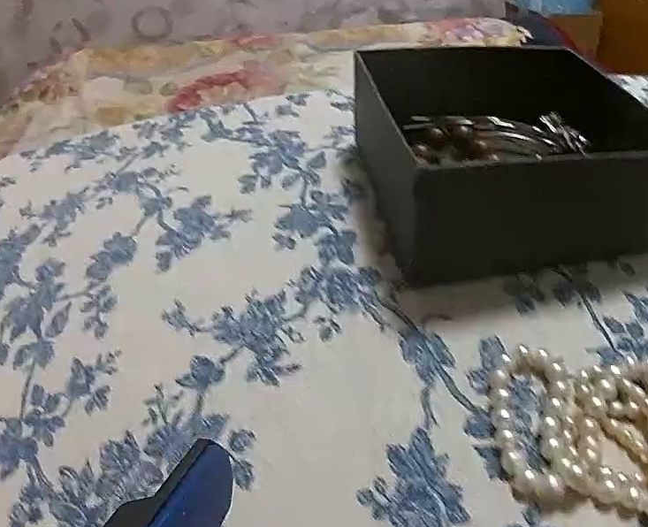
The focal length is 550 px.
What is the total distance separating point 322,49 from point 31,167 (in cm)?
101.8

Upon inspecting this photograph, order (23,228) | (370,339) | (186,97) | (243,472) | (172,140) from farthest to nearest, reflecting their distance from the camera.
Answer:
1. (186,97)
2. (172,140)
3. (23,228)
4. (370,339)
5. (243,472)

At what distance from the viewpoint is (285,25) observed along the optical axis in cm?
197.6

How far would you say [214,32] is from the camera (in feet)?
6.350

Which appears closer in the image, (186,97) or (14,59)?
(186,97)

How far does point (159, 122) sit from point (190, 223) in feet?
0.422

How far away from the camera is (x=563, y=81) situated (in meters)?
0.282

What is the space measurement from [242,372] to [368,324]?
0.165 ft

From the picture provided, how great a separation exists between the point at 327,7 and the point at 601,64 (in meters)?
1.067

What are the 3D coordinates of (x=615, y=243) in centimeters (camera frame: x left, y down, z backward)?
(-12.7, -1.0, -21.5)

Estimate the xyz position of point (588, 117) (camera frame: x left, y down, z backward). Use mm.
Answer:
(-141, -83, -265)

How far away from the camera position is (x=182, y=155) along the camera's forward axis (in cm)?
31.7

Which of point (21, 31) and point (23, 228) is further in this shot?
point (21, 31)

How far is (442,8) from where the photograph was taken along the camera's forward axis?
6.603ft

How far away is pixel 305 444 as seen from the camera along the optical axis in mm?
167

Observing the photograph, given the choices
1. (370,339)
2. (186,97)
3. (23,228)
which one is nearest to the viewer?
(370,339)

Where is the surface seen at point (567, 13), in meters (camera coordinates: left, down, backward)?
(-0.813, -0.906, -1.644)

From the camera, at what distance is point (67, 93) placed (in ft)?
3.591

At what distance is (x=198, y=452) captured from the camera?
0.351 feet

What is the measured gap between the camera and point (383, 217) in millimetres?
251

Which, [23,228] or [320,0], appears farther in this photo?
[320,0]

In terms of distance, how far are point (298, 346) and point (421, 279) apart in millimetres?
55

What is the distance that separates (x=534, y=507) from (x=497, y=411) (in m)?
0.034
